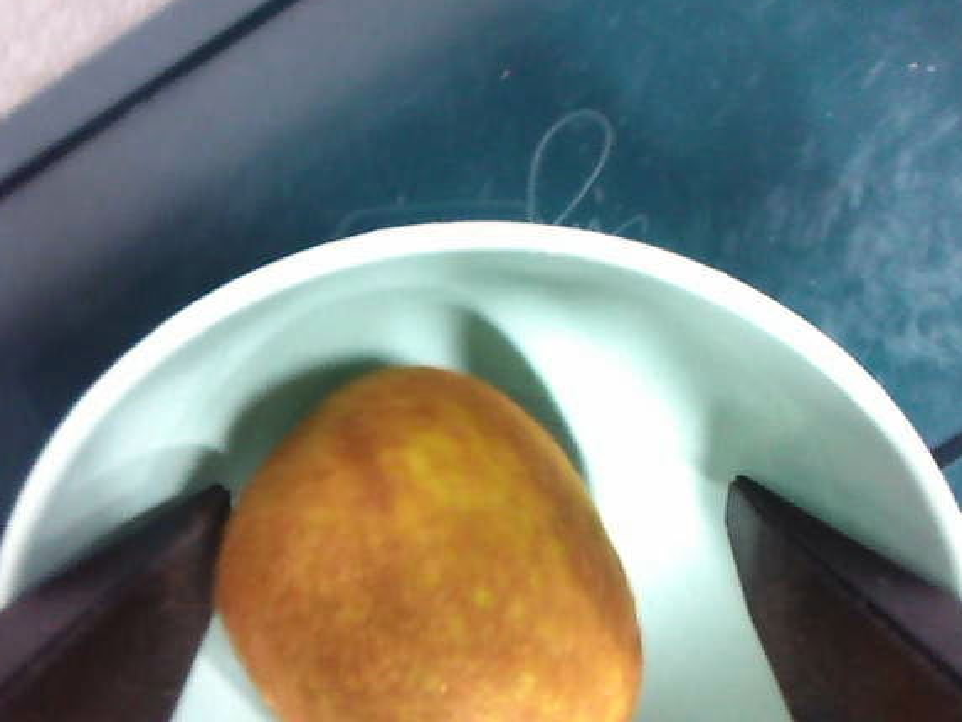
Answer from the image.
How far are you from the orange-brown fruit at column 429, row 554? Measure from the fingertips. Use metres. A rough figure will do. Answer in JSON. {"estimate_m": 0.02}
